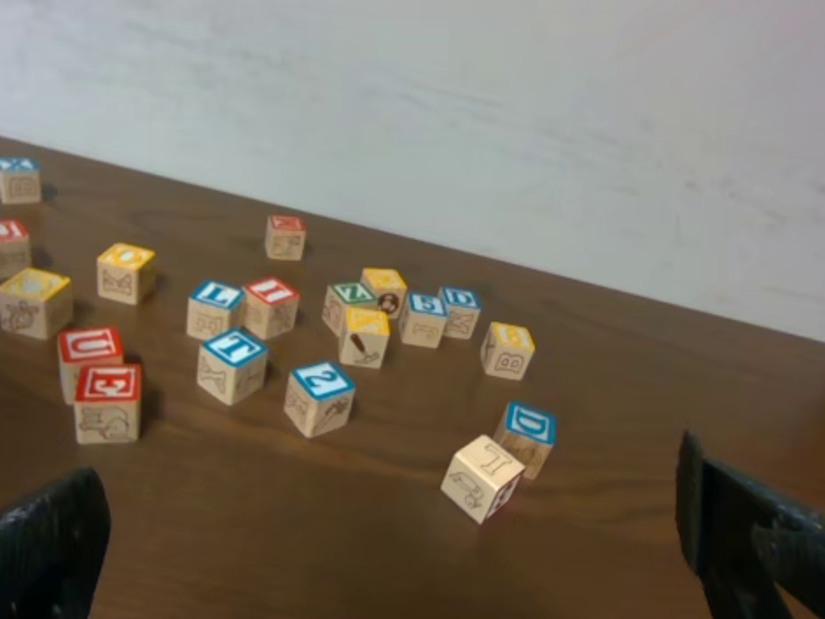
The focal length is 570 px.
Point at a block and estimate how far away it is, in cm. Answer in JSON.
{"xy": [485, 471], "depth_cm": 30.7}
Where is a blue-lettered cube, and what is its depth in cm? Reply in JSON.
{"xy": [231, 352], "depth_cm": 34.0}
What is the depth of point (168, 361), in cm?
36.6
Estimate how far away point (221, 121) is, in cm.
58.0
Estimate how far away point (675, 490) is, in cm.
37.7
